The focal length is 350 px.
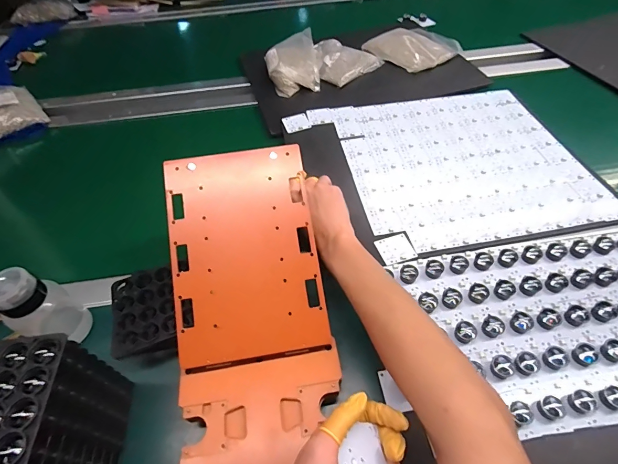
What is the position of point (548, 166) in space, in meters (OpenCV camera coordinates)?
(0.397, -0.108, 0.583)

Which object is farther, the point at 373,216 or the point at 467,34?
the point at 467,34

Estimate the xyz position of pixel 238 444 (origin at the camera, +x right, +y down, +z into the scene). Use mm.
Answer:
(-67, 203, 337)

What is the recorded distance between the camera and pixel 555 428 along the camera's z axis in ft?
1.153

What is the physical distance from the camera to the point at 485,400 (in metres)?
0.263

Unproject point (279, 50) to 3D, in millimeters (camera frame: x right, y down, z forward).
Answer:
(-66, -402, 782)

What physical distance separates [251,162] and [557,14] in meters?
1.153

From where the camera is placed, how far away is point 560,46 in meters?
0.835

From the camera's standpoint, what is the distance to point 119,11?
42.01 inches

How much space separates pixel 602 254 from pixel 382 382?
1.141 feet

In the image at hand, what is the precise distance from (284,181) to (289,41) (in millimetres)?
537

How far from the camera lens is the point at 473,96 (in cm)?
71.1

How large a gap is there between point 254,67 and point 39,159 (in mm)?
503

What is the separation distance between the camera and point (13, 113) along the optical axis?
0.704 metres

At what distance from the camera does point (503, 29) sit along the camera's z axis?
1095mm

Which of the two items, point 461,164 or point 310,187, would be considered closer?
point 310,187

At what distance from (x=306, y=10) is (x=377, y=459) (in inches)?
49.54

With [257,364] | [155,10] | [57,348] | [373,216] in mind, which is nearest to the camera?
[57,348]

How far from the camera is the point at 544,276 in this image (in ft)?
1.490

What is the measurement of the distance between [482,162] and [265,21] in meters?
0.905

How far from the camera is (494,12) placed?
43.21 inches

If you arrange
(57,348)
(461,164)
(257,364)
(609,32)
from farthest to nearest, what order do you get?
(609,32) > (461,164) > (257,364) > (57,348)

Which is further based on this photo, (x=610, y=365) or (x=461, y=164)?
(x=461, y=164)
